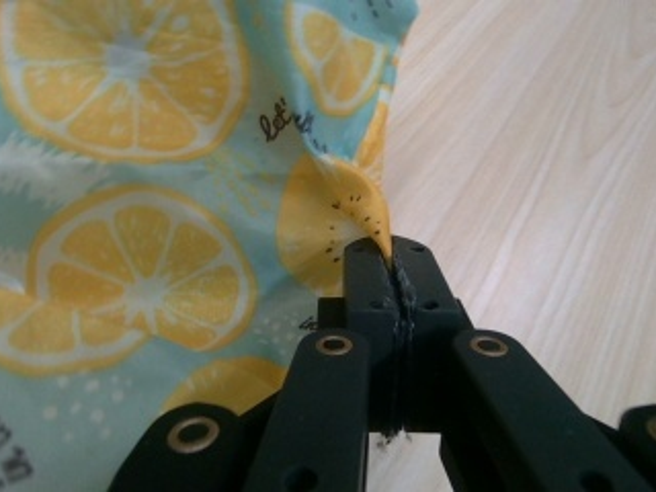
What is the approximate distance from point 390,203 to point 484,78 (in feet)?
0.26

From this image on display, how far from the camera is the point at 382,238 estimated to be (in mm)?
109

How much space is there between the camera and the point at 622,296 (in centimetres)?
16.4

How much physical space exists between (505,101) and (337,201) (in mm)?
108

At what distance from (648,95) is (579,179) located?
0.08 meters

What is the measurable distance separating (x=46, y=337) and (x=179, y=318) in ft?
0.09

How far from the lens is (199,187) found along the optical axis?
121 millimetres

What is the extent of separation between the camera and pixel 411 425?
7.9 centimetres

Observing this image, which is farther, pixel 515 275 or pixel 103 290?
pixel 515 275

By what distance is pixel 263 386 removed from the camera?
0.327 ft

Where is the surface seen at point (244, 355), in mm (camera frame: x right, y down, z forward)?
(-19, 26, 104)

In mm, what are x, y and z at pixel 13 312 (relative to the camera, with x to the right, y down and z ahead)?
(-67, 14, 97)

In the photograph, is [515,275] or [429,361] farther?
[515,275]

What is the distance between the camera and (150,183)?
0.12 m

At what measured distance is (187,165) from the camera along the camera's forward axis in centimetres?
12.4

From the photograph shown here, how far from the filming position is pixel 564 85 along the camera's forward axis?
0.20 m

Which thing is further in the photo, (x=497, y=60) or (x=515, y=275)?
(x=497, y=60)

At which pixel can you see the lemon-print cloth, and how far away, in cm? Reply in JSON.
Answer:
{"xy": [115, 206], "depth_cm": 11.0}
